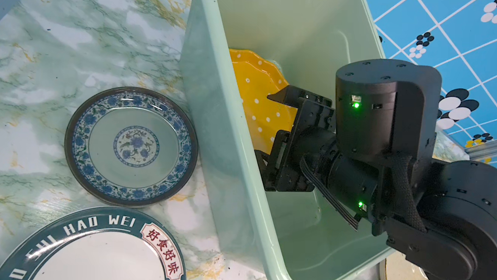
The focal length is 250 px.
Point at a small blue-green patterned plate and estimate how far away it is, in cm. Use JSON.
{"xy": [129, 135], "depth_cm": 34.4}
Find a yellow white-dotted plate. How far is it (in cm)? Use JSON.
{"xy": [260, 79], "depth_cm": 46.2}
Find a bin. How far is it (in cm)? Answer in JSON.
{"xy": [275, 2], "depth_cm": 36.8}
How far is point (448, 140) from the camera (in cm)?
81.1
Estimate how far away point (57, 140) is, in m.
0.304
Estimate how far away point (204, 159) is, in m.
0.360
